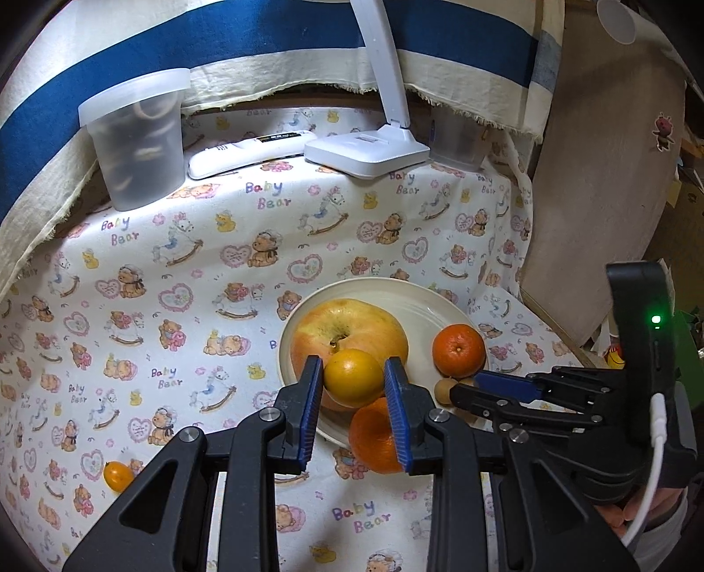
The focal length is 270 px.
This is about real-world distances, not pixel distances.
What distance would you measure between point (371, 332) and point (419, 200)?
6.52 inches

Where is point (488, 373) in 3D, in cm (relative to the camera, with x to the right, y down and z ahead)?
(10.7, 6.2, 18.4)

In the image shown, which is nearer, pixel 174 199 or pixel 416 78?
pixel 174 199

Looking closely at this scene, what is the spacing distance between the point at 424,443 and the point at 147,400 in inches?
9.90

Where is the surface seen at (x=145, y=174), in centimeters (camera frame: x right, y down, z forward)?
(-16.3, -9.5, 15.4)

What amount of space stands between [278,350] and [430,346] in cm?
14.8

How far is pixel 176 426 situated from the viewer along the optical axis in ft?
0.580

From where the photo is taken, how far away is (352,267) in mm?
289

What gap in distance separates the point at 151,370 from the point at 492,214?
44.6cm

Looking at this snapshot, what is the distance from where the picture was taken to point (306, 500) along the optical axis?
0.497 feet

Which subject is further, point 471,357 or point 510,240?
point 510,240

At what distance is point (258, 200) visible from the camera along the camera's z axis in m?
0.200

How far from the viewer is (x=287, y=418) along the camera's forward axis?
0.075m

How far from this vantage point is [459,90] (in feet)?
0.607

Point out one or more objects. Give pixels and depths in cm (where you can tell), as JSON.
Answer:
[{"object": "yellow-orange citrus fruit", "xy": [353, 377], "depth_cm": 10.9}, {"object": "teddy-bear print cloth", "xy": [185, 246], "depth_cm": 19.2}, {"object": "tiny kumquat", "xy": [117, 475]}, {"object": "cream plate", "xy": [423, 303], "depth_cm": 29.7}]

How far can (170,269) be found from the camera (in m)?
0.197

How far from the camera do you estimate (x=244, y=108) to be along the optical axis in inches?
9.24

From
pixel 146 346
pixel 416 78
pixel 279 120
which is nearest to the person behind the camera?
pixel 416 78
